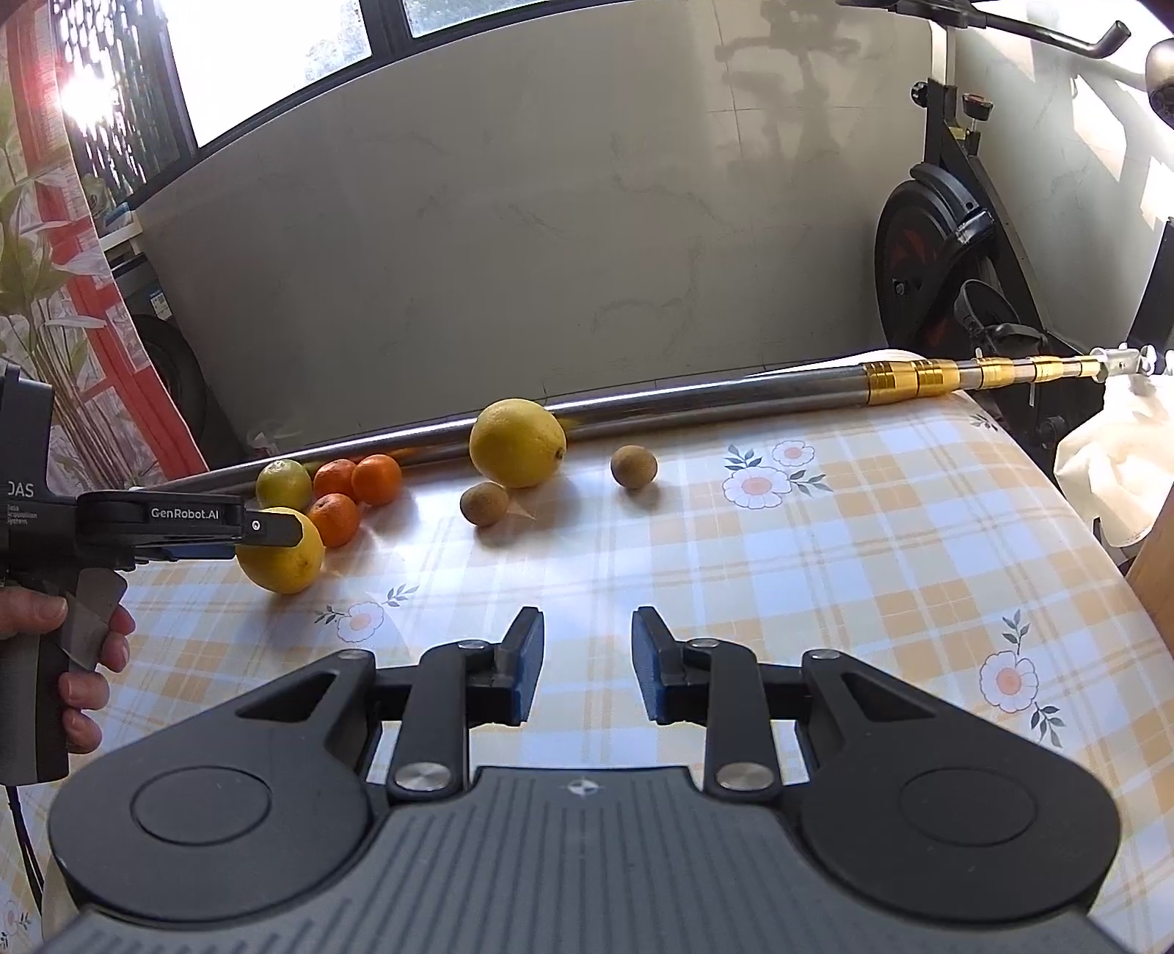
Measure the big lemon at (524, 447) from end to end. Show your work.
Physical size ≈ 5.6 cm
Edge pixels: (475, 422), (558, 465)
Size in the image = √((558 - 475)² + (465 - 422)²) = 93 px
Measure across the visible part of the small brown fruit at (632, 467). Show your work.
Physical size ≈ 2.6 cm
Edge pixels: (610, 467), (657, 467)
Size in the image = 657 - 610 = 47 px
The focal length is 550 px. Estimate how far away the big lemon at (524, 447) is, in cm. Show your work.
Distance from the camera = focal length × physical size / size in the image = 550 × 5.6 / 93 = 33.1 cm
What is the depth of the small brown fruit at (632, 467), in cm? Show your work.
Distance from the camera = focal length × physical size / size in the image = 550 × 2.6 / 47 = 30.4 cm
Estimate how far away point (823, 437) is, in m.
0.312
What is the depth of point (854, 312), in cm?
120.4
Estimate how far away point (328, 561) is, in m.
0.324
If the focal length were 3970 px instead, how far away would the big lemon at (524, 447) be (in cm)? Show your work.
Distance from the camera = focal length × physical size / size in the image = 3970 × 5.6 / 93 = 239.1 cm
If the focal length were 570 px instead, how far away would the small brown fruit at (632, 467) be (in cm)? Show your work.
Distance from the camera = focal length × physical size / size in the image = 570 × 2.6 / 47 = 31.5 cm
